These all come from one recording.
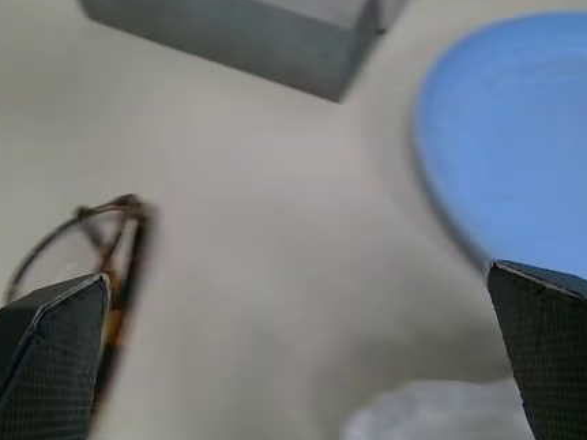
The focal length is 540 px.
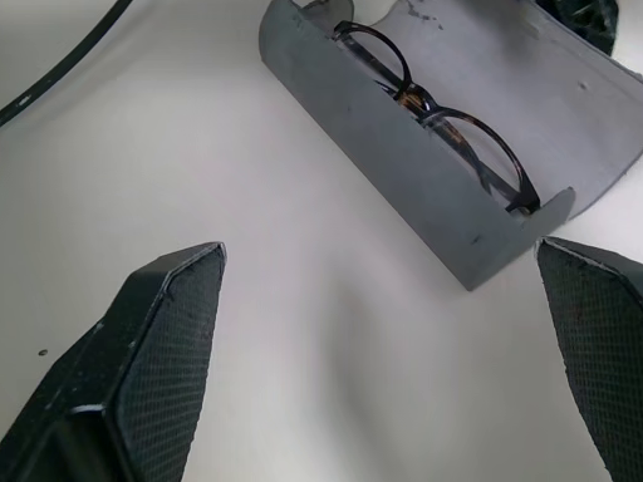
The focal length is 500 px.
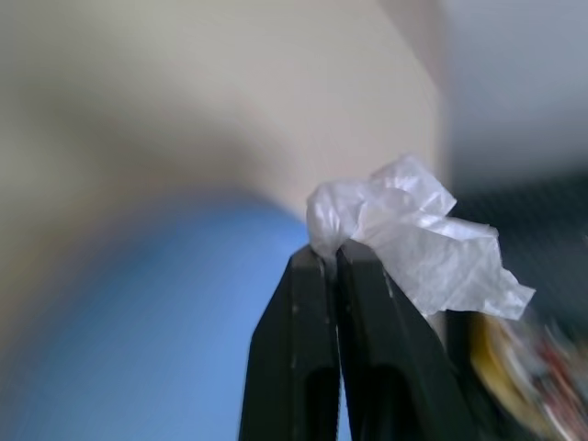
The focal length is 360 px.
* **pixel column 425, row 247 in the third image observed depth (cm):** 10.6
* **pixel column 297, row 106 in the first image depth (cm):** 27.1
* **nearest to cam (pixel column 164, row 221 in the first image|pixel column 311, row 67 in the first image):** pixel column 164, row 221 in the first image
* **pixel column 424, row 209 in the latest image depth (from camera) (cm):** 10.9
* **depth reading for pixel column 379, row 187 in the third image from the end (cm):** 23.7
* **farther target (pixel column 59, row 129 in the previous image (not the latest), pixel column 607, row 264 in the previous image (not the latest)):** pixel column 59, row 129 in the previous image (not the latest)
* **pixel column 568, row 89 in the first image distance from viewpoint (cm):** 28.4
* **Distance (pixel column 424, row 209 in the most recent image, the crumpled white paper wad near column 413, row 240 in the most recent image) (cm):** 1.1
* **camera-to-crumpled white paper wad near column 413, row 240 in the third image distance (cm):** 10.5
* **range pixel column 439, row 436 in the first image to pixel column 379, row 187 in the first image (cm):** 10.8
